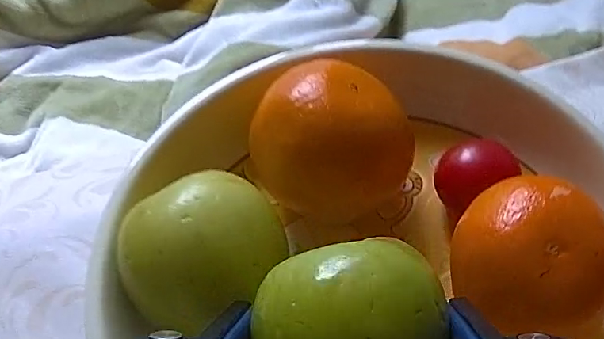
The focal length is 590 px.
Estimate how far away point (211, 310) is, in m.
0.166
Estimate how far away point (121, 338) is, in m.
0.168
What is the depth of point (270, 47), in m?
0.436
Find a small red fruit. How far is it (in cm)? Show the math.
Pixel: (472, 164)
Endpoints: (438, 194), (505, 146)
Size in pixels = sqrt((505 - 438)^2 + (194 - 146)^2) = 82 px
True size: about 3.1 cm
Distance = focal length * true size / size in pixels = 590 * 3.1 / 82 = 22.3 cm
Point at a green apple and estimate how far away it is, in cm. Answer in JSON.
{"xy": [349, 325], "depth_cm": 11.9}
